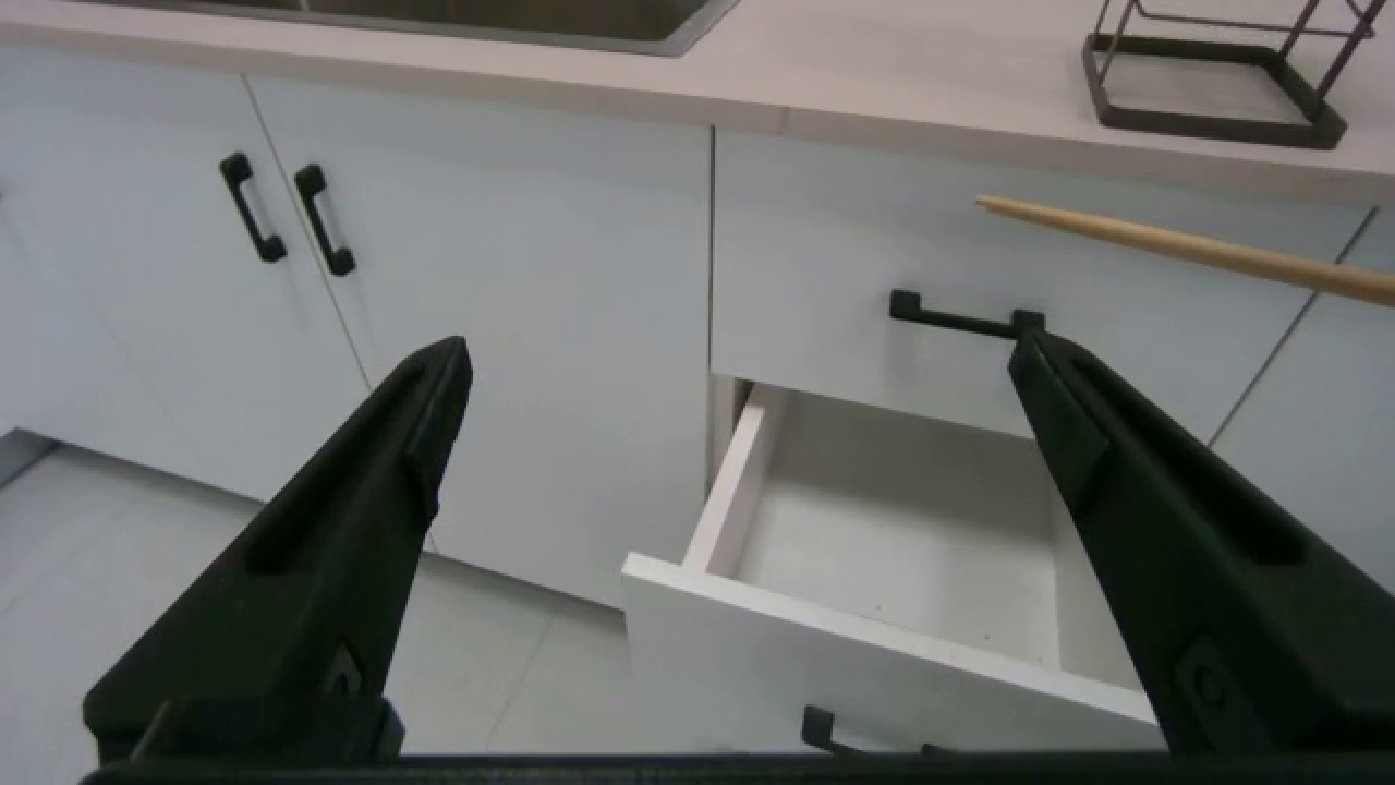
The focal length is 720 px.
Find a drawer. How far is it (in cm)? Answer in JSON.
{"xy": [851, 225], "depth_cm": 48.0}
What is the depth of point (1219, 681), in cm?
8.0
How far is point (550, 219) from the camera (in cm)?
54.9
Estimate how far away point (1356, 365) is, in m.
0.441
